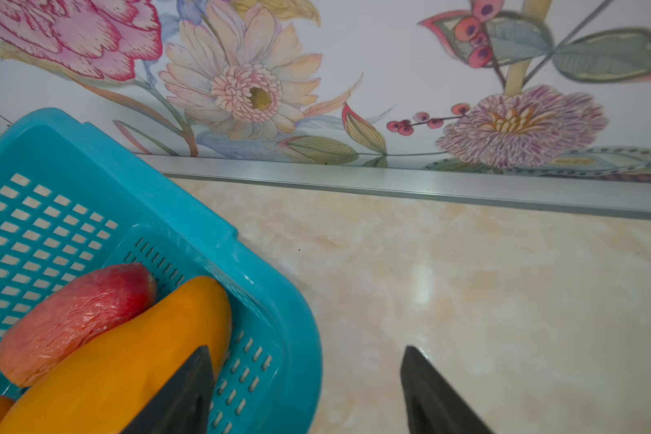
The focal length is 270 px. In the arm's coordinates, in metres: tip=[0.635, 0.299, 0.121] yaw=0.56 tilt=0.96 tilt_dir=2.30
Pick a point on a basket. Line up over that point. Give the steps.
Basket: at (58, 208)
Going straight down, the gripper lands at: (315, 366)
Offset right in the image ≈ -0.207 m
Offset up in the image ≈ 0.097 m
Image right, in the arm's axes = (cos(yaw), sin(yaw)) = (cos(0.56), sin(0.56)) = (0.847, 0.531)
Image up, in the arm's axes = (-sin(yaw), cos(yaw)) = (-0.531, 0.847)
Move = offset right × image right + offset up × image up = -0.207 × (0.847, 0.531) + 0.097 × (-0.531, 0.847) = (-0.227, -0.028) m
Goal = tip + move = (0.635, 0.299) + (-0.227, -0.028) = (0.408, 0.271) m
Length of the move = √((-0.227)² + (-0.028)²) = 0.229 m
Lined up already (within 0.02 m)? 0.229 ≥ 0.02, so no
